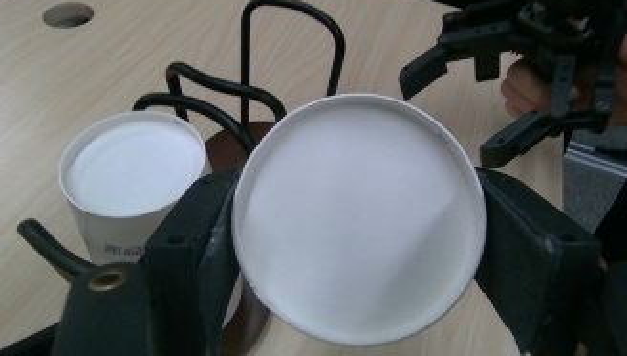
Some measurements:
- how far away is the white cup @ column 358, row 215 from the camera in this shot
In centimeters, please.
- 8.6 cm
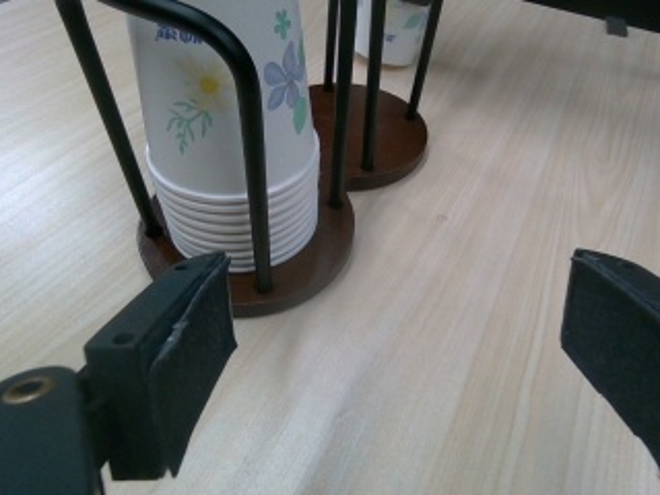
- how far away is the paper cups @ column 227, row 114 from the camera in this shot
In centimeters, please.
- 15.0 cm
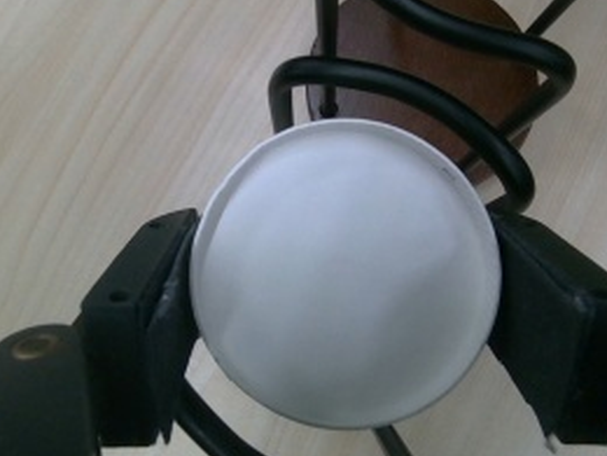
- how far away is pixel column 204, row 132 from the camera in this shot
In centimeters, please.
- 24.1 cm
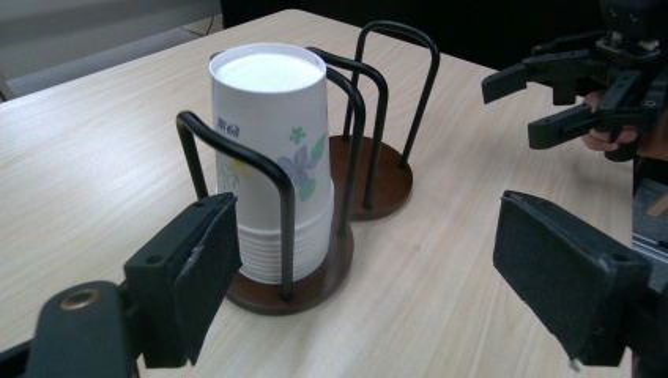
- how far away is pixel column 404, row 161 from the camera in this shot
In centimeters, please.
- 31.5 cm
